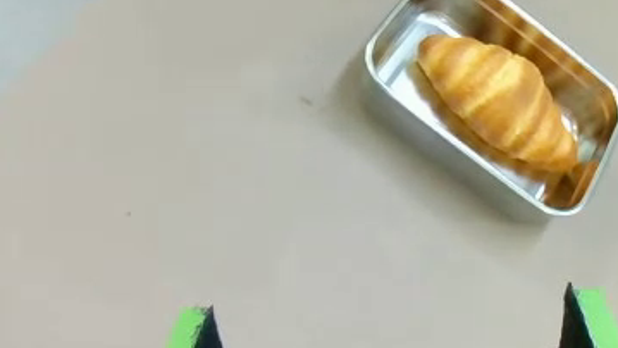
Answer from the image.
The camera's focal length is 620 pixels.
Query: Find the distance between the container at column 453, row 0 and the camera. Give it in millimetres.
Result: 466 millimetres
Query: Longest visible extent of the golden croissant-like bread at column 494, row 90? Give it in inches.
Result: 5.4 inches
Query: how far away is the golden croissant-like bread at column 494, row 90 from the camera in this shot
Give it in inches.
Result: 17.3 inches
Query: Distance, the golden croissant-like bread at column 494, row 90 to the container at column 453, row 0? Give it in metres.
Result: 0.079 metres
